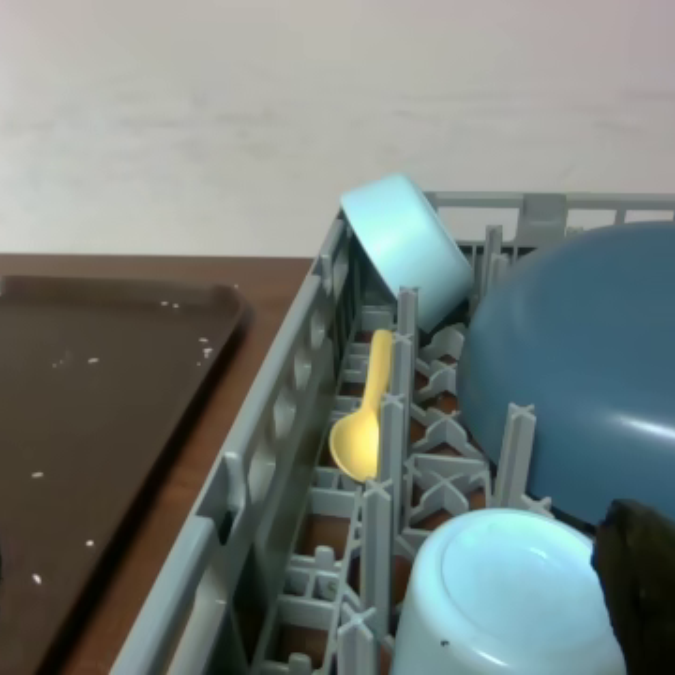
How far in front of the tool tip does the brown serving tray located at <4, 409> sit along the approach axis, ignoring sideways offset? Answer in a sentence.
Looking down the gripper's axis, the fingertips are behind the brown serving tray located at <4, 409> by 0.293 m.

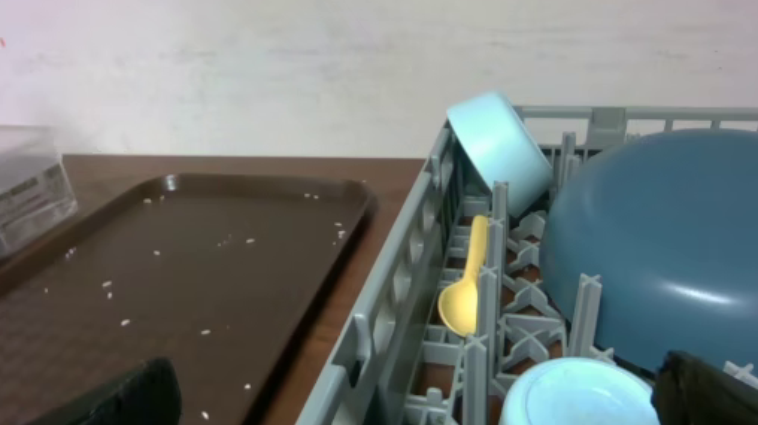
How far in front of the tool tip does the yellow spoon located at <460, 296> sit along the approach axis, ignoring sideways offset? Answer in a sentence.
Looking down the gripper's axis, the fingertips are behind the yellow spoon located at <460, 296> by 0.211 m.

